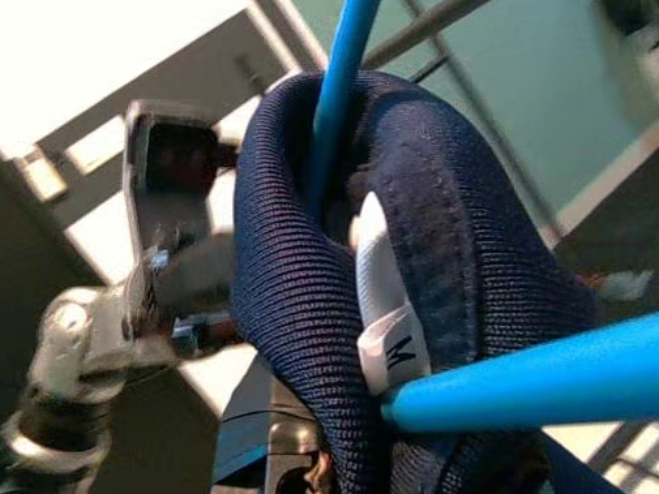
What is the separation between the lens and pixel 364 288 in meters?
0.068

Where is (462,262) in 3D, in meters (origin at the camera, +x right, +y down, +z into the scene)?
(0.016, 0.002, 0.066)

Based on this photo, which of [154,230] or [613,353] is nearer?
[613,353]

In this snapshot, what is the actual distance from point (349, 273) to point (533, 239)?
0.030 m

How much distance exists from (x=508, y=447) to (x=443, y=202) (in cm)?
3.2

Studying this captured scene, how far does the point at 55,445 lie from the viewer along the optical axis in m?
0.331

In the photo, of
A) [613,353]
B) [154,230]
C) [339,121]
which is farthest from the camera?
[154,230]

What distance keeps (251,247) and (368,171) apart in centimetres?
2.3

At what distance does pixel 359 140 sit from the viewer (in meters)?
0.088

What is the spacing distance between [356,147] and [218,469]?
0.176ft

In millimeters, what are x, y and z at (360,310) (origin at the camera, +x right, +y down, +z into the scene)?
(4, 8, 68)

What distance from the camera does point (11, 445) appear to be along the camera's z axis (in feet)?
1.072

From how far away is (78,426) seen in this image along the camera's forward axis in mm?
334

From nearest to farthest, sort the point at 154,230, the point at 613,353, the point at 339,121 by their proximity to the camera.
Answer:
the point at 613,353 < the point at 339,121 < the point at 154,230

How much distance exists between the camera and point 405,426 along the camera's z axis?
63 mm

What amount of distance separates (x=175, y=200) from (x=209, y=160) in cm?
2.6

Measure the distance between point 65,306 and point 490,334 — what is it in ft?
1.022

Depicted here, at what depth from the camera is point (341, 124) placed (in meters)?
0.089

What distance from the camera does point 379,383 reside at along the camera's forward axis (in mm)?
65

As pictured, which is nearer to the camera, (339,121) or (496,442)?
(496,442)

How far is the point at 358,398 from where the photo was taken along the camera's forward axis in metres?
0.065

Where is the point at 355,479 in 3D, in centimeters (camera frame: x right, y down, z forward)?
(0.3, 2.7, 6.2)

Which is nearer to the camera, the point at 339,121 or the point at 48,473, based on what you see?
the point at 339,121
